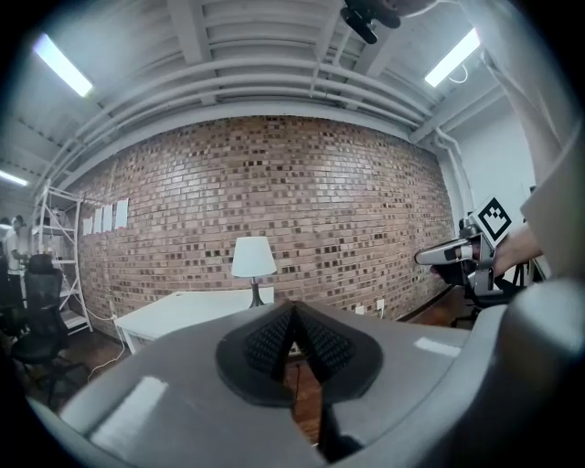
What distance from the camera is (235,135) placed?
107.1 centimetres

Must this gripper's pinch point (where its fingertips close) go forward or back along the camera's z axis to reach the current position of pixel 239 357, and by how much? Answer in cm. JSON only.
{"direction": "back", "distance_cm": 6.4}

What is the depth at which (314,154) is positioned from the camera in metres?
1.166

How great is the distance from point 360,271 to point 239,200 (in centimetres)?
118.6

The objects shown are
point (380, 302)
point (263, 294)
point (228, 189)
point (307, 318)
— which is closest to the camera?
point (307, 318)

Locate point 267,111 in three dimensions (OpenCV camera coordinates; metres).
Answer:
(-0.248, -1.271, 1.144)

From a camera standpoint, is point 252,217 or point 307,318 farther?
point 252,217

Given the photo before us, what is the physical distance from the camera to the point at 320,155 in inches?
46.22

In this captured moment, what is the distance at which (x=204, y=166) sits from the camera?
3.290 feet

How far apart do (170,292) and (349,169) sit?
1946 mm

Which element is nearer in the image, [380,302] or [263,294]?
[263,294]

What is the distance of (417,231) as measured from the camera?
1294 millimetres

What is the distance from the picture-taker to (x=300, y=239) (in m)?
1.070

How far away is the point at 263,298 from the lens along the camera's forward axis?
0.791 m

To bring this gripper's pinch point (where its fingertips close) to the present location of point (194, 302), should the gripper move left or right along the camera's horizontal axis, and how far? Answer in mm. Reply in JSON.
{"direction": "left", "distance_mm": 612}

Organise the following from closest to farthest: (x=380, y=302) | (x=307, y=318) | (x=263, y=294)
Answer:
(x=307, y=318) < (x=263, y=294) < (x=380, y=302)

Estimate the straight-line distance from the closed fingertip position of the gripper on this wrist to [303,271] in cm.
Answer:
97.6

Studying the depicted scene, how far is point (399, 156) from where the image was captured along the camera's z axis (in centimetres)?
137.4

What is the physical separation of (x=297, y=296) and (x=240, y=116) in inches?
70.00

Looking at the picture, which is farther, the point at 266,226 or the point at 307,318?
the point at 266,226

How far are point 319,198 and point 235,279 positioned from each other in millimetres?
931

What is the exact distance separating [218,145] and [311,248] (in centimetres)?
122.2

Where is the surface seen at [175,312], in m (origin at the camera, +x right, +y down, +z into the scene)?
(-0.612, 0.417, 0.544)

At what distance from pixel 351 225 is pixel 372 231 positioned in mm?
241

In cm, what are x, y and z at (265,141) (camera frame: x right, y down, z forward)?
(-23.5, -84.7, 110.8)

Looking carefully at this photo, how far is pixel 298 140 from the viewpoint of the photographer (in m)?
1.158

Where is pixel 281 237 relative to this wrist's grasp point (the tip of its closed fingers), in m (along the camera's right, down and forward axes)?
(-0.079, -0.028, 0.941)
